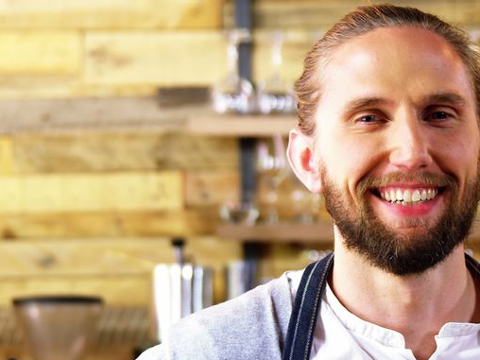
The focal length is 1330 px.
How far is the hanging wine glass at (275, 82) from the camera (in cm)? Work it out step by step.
Edge pixels: (275, 33), (275, 114)
Actual span: about 24.0 cm
Span in the image = 114 - 33 = 81 px
Depth = focal length * actual span / span in the image = 1330 * 24.0 / 81 = 394.1 cm
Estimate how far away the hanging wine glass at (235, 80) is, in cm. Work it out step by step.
Edge pixels: (233, 29), (233, 113)
Actual span: about 24.9 cm
Span in the image = 113 - 29 = 84 px
Depth = focal length * actual span / span in the image = 1330 * 24.9 / 84 = 394.2 cm
